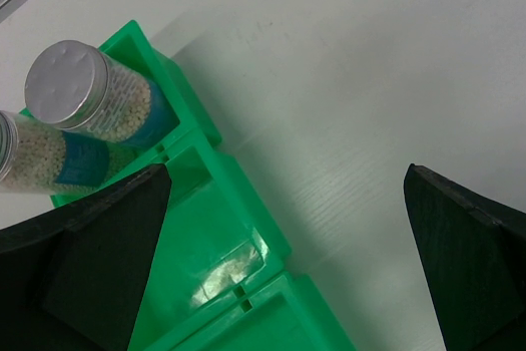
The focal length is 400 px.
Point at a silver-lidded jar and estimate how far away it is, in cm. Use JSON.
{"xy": [79, 90], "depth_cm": 24.4}
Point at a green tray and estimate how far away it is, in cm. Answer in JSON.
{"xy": [282, 323], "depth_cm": 32.1}
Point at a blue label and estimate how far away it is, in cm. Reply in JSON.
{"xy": [85, 165], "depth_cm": 32.7}
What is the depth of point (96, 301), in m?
0.097
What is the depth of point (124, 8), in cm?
44.4
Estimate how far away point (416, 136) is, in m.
0.329
